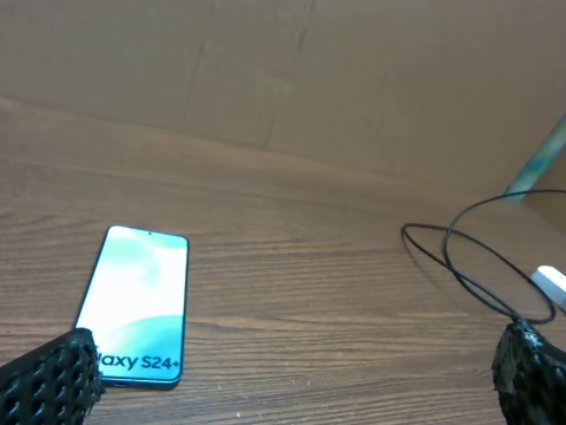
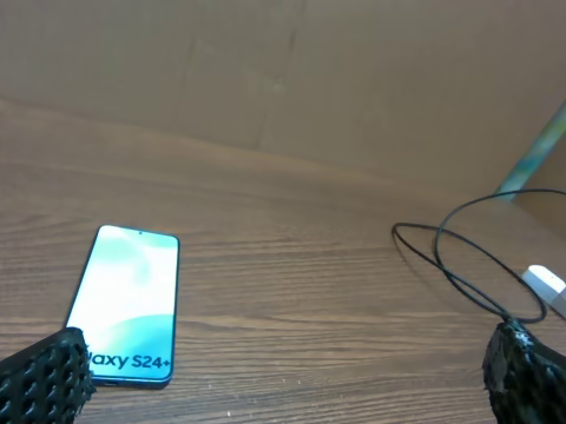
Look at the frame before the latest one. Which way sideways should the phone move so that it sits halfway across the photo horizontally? right
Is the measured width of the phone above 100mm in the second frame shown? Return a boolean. false
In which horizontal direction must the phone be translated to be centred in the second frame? right
